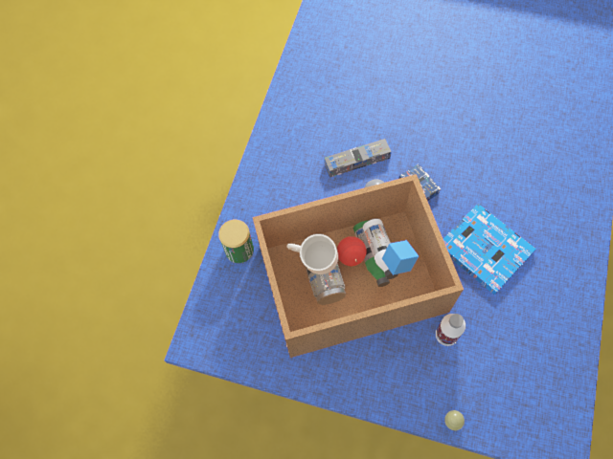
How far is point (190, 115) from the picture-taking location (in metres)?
2.811

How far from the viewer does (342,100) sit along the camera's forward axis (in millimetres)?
1767

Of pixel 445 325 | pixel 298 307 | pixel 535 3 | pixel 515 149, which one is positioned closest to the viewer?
pixel 445 325

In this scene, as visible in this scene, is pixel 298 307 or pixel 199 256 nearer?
pixel 298 307

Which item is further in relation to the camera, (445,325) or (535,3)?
(535,3)

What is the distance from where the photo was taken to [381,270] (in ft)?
4.911

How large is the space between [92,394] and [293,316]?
46.28 inches

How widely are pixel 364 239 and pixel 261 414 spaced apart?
1.019 meters

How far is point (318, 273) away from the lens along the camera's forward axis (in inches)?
56.39

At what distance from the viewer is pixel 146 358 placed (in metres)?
2.350

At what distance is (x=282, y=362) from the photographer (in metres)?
1.458

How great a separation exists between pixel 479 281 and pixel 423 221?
0.715 feet

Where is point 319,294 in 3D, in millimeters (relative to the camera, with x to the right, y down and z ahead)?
(30, 152, 1459)

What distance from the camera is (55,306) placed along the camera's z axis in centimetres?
244.8

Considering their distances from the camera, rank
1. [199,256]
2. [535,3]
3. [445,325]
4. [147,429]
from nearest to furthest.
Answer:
[445,325], [535,3], [147,429], [199,256]

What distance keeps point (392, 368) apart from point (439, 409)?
0.451 feet

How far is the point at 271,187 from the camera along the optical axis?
1.655 meters

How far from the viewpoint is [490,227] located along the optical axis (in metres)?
1.563

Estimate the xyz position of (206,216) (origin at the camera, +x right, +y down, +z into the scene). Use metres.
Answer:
(-0.419, -0.054, 2.594)

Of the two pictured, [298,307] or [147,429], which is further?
[147,429]

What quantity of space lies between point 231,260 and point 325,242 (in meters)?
0.254

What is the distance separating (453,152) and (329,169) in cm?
34.8

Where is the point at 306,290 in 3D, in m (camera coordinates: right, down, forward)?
(-0.001, 0.150, 1.529)
